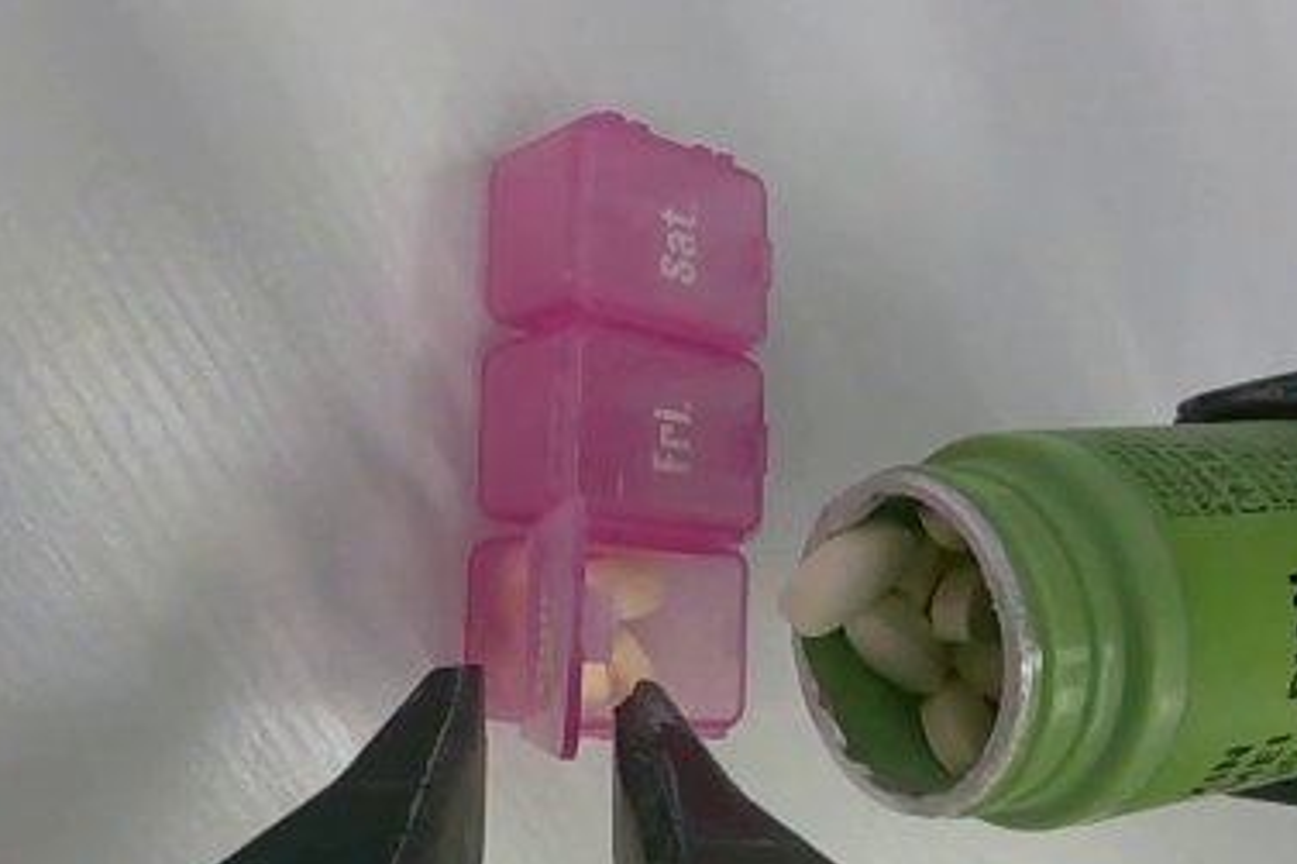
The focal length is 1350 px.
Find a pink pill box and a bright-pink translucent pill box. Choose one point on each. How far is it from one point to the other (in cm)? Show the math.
Pink pill box: at (579, 617), depth ≈ 17.3 cm
Bright-pink translucent pill box: at (634, 228), depth ≈ 18.5 cm
Difference across the image ≈ 5.3 cm
Depth difference = 18.5 - 17.3 = 1.2 cm
Straight-line distance = √(difference across the image² + depth difference²) = √(5.3² + 1.2²) = 5.4 cm
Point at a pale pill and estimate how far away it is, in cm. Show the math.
Position in the image: (854, 566)
Opposite edges: (793, 629), (898, 524)
Apparent size = √((898 - 793)² + (629 - 524)²) = 148 px
Physical size ≈ 1.8 cm
Depth = focal length × physical size / apparent size = 1350 × 1.8 / 148 = 16.4 cm
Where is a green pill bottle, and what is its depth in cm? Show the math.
Position in the image: (1267, 600)
Opposite edges: (1186, 429), (1200, 794)
Apparent size = √((1200 - 1186)² + (794 - 429)²) = 365 px
Physical size ≈ 4.5 cm
Depth = focal length × physical size / apparent size = 1350 × 4.5 / 365 = 16.6 cm
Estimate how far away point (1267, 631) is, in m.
0.152
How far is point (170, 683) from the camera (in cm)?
16.7
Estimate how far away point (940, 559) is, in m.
0.164
